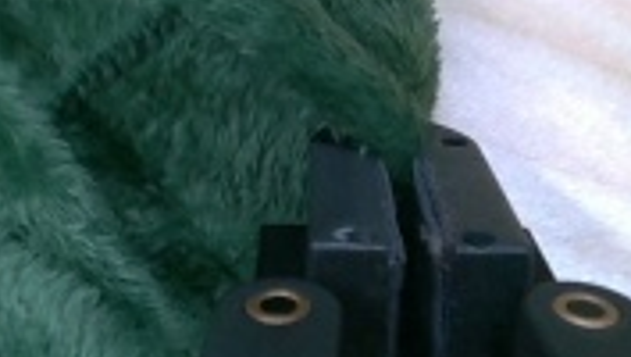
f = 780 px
The depth of the spot at (x=561, y=16) minus the depth of the spot at (x=347, y=301) comes out to 7 cm.
The spot at (x=119, y=258) appears at a camera distance of 9 cm.
Taking depth into account, the spot at (x=119, y=258) and the spot at (x=561, y=16) are 9 cm apart.
From the viewpoint of this photo, the spot at (x=472, y=294) is 7 cm away.
